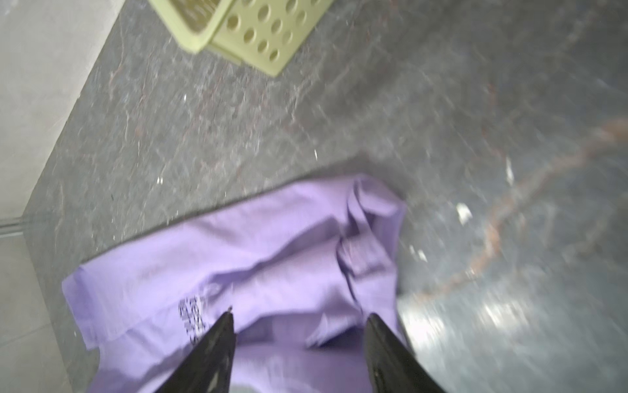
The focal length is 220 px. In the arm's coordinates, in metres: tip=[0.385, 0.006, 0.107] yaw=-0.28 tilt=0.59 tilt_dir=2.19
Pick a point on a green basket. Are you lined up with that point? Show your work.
Green basket: at (258, 31)
Where the gripper would land: (343, 262)
Offset right in the image ≈ -0.053 m
Offset up in the image ≈ 0.145 m
Image right, in the arm's axes = (cos(yaw), sin(yaw)) = (cos(-0.28), sin(-0.28)) = (0.961, -0.276)
Image up, in the arm's axes = (-sin(yaw), cos(yaw)) = (0.276, 0.961)
Move = offset right × image right + offset up × image up = -0.053 × (0.961, -0.276) + 0.145 × (0.276, 0.961) = (-0.011, 0.154) m
New position = tip + move = (0.385, 0.006) + (-0.011, 0.154) = (0.374, 0.160) m
Length of the move = √((-0.011)² + 0.154²) = 0.154 m
Lined up (within 0.02 m)? 0.154 ≥ 0.02, so no
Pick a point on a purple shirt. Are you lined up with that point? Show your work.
Purple shirt: at (284, 280)
Where the gripper would land: (343, 262)
Offset right in the image ≈ -0.048 m
Offset up in the image ≈ -0.023 m
Image right, in the arm's axes = (cos(yaw), sin(yaw)) = (cos(-0.28), sin(-0.28)) = (0.961, -0.276)
Image up, in the arm's axes = (-sin(yaw), cos(yaw)) = (0.276, 0.961)
Move = offset right × image right + offset up × image up = -0.048 × (0.961, -0.276) + (-0.023) × (0.276, 0.961) = (-0.052, -0.009) m
New position = tip + move = (0.385, 0.006) + (-0.052, -0.009) = (0.333, -0.003) m
Length of the move = √((-0.052)² + (-0.009)²) = 0.053 m
Lined up (within 0.02 m)? 0.053 ≥ 0.02, so no
